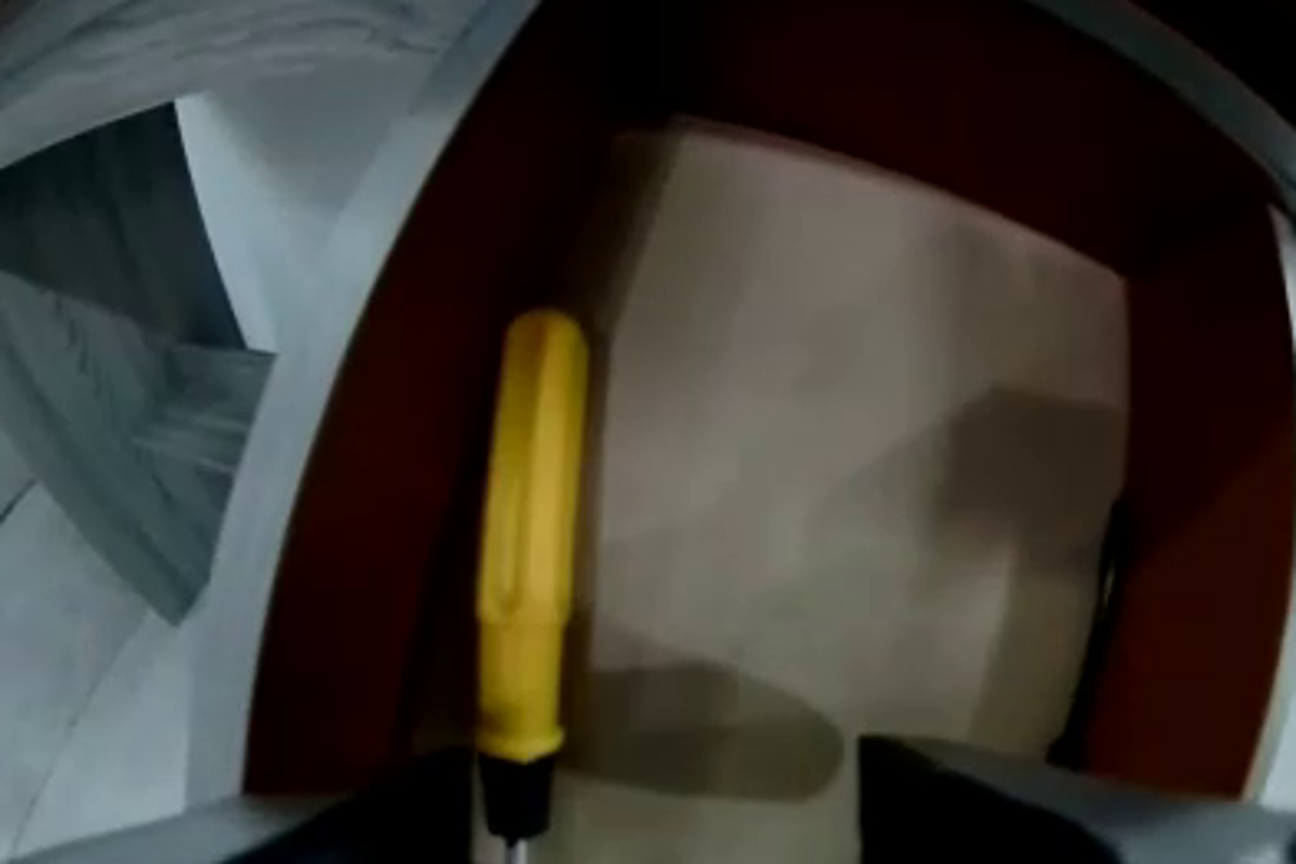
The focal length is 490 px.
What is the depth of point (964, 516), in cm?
11.6
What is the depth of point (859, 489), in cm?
11.7
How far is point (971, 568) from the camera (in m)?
0.12
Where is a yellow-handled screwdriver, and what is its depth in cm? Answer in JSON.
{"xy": [539, 525], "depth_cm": 10.4}
